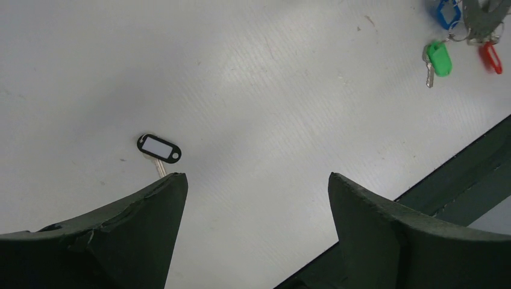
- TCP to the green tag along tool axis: 21.3 cm.
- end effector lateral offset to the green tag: Right 21.8 cm.
